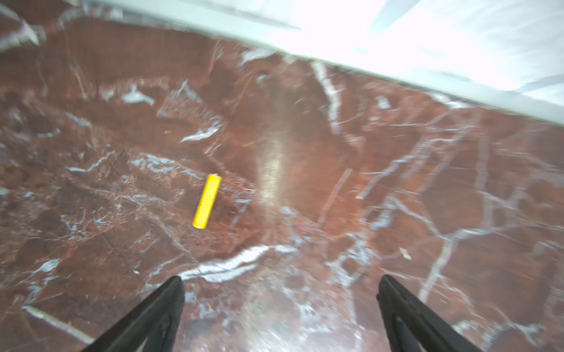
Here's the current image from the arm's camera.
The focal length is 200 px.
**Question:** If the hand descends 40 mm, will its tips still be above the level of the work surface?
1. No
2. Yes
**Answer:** 2. Yes

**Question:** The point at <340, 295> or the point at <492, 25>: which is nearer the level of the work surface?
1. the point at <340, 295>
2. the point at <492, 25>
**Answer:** 1. the point at <340, 295>

